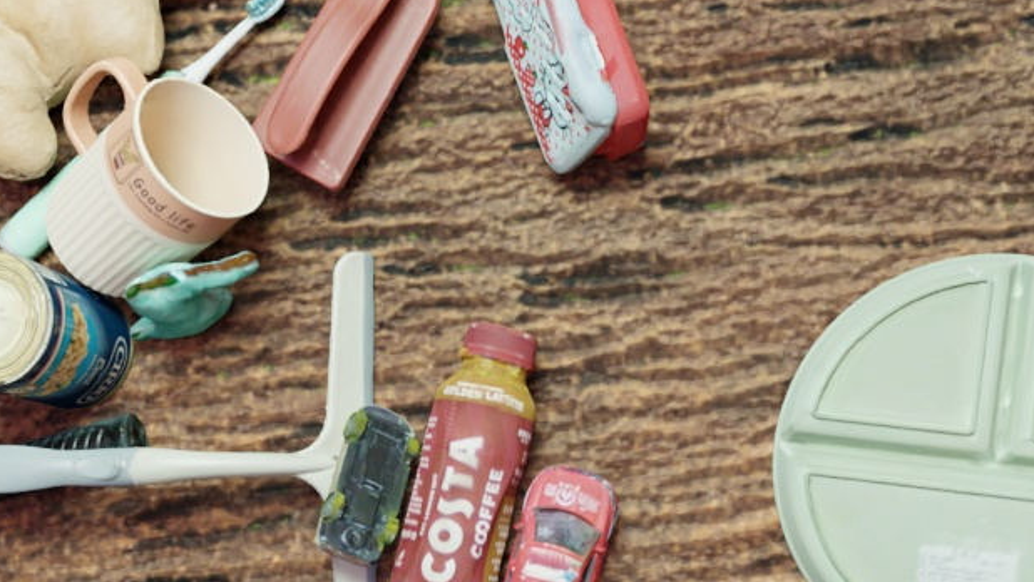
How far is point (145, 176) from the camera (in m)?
0.807
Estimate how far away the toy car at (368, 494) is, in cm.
84.6
